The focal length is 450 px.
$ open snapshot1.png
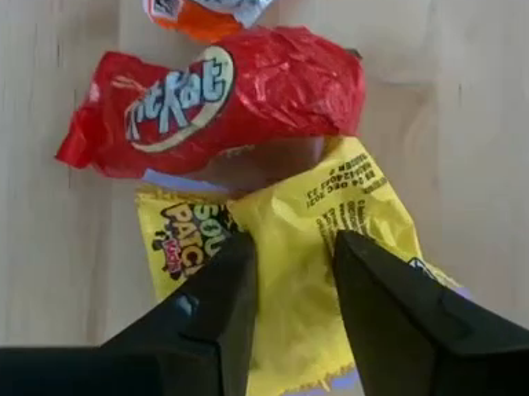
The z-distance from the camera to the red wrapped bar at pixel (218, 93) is 9 centimeters.
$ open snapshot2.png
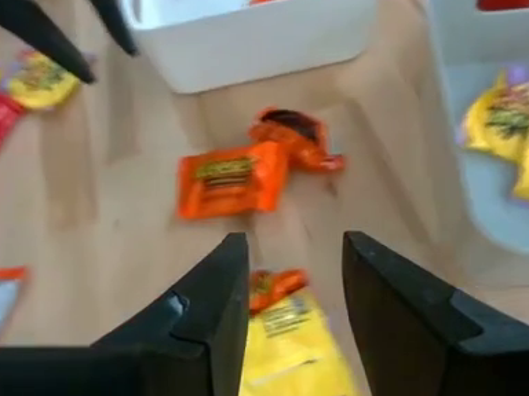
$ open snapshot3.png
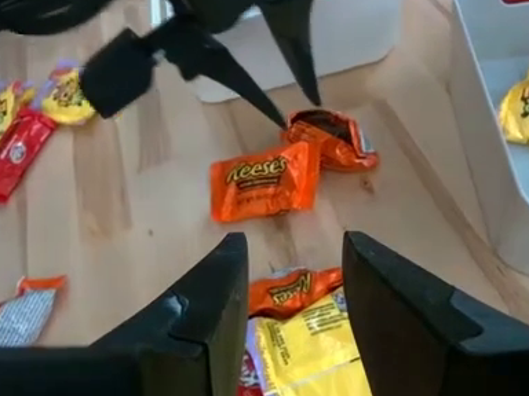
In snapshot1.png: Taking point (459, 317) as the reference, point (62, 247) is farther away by 5 centimeters.
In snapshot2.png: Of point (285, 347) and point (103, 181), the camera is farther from point (103, 181).
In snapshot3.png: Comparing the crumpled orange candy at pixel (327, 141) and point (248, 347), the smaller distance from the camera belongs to point (248, 347).
